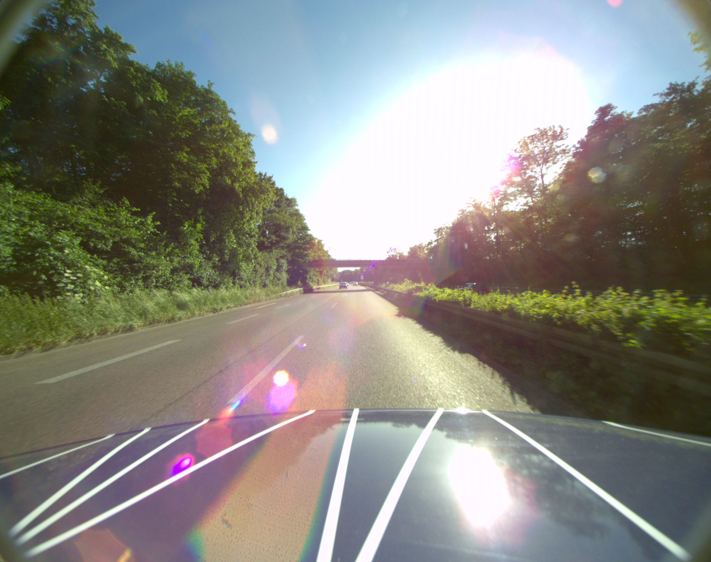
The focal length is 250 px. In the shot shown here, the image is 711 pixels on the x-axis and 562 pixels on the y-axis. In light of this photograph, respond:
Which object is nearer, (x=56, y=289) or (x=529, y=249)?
(x=56, y=289)

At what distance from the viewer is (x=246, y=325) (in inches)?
401

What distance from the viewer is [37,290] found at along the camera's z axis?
838 cm

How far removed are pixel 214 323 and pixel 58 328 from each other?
4.52 m

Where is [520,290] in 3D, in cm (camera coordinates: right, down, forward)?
(1712, 72, 2616)

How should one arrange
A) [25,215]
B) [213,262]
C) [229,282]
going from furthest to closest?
[229,282], [213,262], [25,215]

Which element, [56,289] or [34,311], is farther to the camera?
[56,289]

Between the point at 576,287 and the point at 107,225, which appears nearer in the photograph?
the point at 107,225

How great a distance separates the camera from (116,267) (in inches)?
472

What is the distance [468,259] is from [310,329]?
39.8 metres

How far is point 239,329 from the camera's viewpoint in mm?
9576

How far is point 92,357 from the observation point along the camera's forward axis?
246 inches

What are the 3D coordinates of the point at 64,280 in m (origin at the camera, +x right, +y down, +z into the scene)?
(-10.57, -0.14, 9.03)

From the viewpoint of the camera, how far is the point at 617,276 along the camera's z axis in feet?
70.9

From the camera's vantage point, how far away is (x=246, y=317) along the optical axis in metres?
13.0

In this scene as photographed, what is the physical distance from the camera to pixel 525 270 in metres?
33.0

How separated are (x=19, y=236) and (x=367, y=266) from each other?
48.5 m

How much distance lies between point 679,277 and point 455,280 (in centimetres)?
3511

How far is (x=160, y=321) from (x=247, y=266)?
56.1 ft

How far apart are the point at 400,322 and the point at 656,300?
15824 millimetres

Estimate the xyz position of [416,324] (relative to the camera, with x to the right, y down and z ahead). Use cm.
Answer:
(224, 152, 934)

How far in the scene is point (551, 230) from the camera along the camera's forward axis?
24.9 m

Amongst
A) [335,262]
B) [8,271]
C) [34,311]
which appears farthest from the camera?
[335,262]
